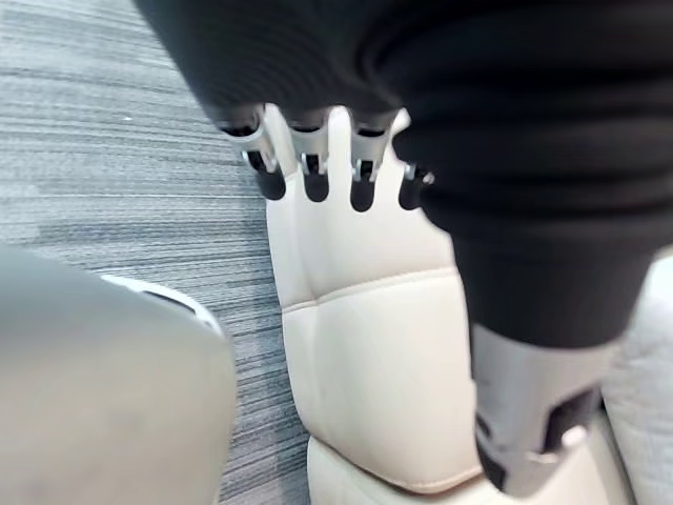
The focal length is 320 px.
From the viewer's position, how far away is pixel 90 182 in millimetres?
500

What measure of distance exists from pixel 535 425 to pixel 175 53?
106 mm

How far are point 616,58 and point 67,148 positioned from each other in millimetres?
668

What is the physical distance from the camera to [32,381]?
14.6cm

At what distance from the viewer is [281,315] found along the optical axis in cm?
59.7

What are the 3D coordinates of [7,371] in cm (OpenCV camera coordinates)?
(-15.2, 4.9, 14.1)

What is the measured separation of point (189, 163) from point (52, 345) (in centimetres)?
49.0

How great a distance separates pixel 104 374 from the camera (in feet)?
0.55

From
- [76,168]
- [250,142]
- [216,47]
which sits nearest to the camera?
[216,47]

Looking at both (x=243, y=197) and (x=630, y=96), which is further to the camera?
(x=243, y=197)

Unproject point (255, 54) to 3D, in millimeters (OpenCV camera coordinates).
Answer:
(-18, -42, 64)

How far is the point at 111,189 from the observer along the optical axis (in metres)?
0.51

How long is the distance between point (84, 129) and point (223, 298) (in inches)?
13.58

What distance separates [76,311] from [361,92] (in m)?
0.18

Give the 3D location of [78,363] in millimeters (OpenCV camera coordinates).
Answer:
(-133, 50, 159)

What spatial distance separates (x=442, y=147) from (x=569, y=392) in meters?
0.05

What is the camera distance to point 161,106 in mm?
565

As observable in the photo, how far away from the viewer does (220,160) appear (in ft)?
1.96

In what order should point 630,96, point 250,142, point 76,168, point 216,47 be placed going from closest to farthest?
point 630,96 → point 216,47 → point 250,142 → point 76,168

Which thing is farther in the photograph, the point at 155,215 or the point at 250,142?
the point at 155,215

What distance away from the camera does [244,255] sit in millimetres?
586

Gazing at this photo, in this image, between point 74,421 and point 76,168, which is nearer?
point 74,421

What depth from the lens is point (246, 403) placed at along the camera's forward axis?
1.768 ft
